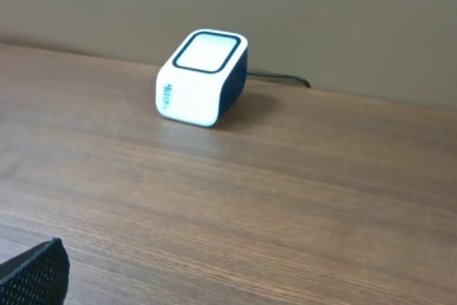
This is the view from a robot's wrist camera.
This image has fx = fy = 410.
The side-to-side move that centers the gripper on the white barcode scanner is 8.0 cm left.
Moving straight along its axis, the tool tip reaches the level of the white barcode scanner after 40.5 cm.
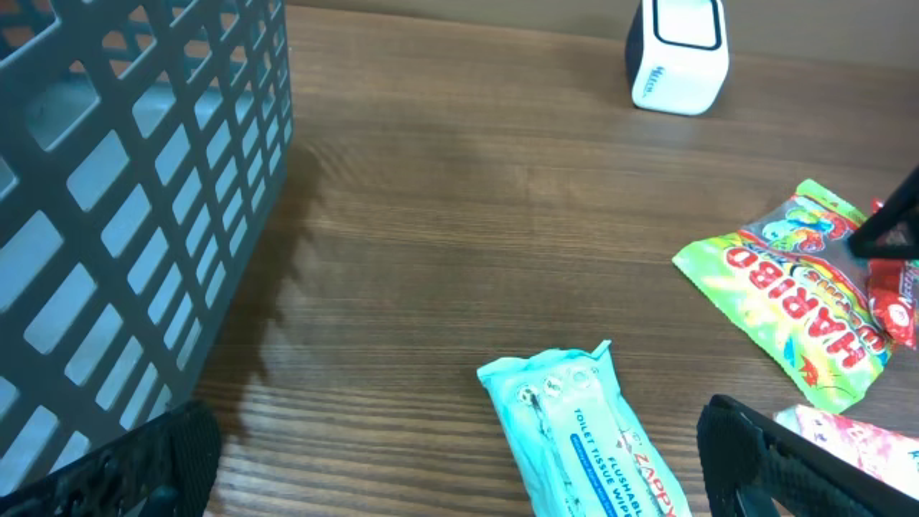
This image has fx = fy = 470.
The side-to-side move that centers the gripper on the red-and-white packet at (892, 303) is 29.9 cm right.
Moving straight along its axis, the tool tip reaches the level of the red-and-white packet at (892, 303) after 20.3 cm.
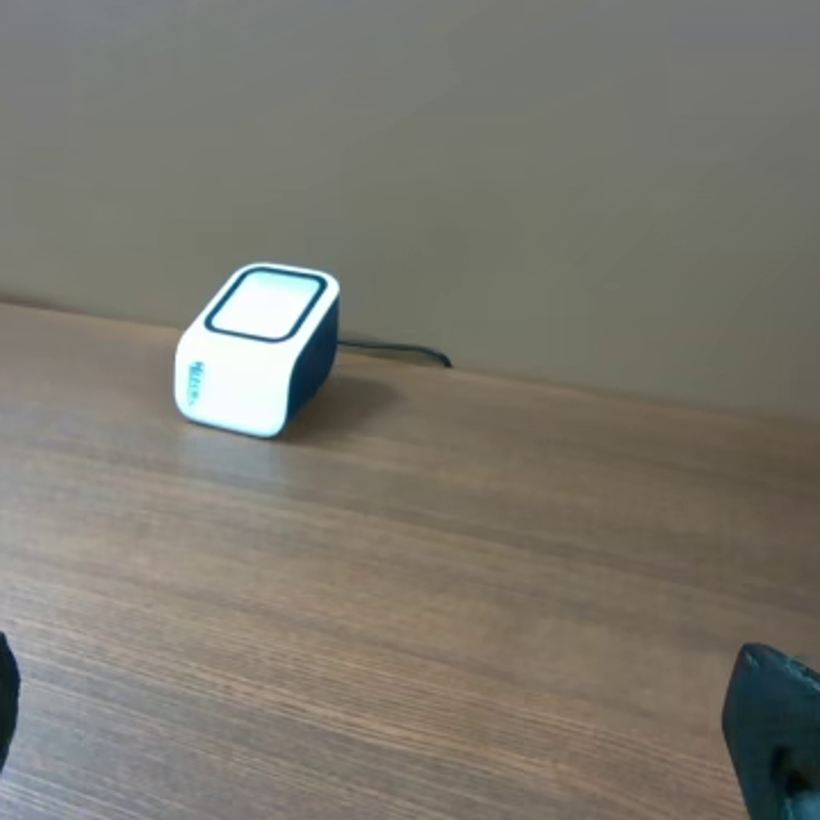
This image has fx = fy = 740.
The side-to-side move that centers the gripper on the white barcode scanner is 8.0 cm left.
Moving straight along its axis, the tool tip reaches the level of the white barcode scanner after 40.5 cm.
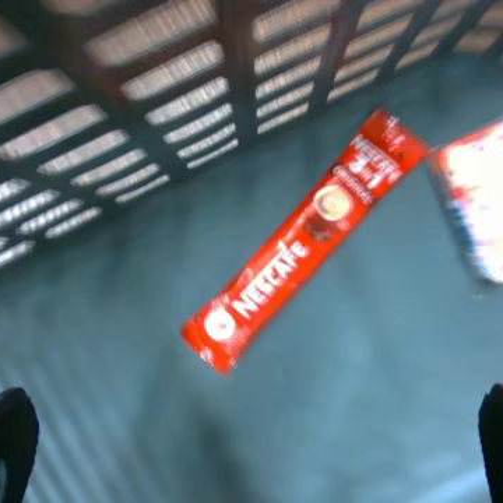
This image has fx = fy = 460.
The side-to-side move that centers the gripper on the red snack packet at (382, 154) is 6.2 cm right.
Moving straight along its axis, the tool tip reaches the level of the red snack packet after 16.0 cm.
